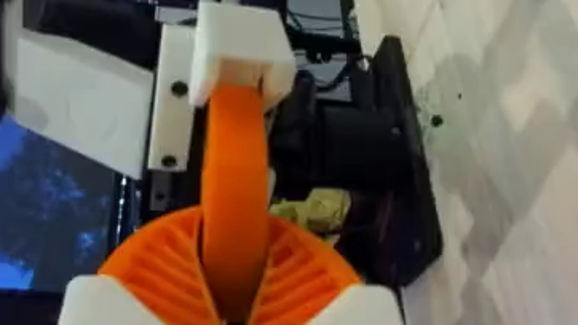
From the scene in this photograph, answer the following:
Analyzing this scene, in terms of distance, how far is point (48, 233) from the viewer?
2351 millimetres

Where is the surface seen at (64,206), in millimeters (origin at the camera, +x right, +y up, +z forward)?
(-966, -188, 2418)

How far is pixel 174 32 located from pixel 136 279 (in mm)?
135

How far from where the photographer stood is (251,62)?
0.672 feet

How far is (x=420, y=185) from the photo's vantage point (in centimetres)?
41.9

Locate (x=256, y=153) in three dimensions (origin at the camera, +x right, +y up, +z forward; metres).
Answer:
(-0.010, 0.003, 0.182)

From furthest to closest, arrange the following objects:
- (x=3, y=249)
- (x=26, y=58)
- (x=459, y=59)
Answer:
(x=3, y=249), (x=459, y=59), (x=26, y=58)

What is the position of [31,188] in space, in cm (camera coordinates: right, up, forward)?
(-111.3, -11.2, 241.0)

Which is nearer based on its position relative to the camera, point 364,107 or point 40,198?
point 364,107

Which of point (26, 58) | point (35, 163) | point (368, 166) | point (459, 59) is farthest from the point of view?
point (35, 163)

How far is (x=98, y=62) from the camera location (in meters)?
0.299

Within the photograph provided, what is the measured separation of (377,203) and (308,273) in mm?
310

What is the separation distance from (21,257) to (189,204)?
2264 mm

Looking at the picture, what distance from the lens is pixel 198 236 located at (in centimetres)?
17.6

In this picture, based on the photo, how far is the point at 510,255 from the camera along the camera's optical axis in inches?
12.92

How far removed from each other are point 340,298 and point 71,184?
2503 millimetres

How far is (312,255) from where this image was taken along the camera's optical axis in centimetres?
17.4

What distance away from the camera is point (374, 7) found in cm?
56.9

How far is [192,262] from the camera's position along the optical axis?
0.169 m

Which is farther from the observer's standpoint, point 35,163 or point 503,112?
point 35,163

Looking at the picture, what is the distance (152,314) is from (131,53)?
207 mm

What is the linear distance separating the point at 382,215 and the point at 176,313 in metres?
0.329
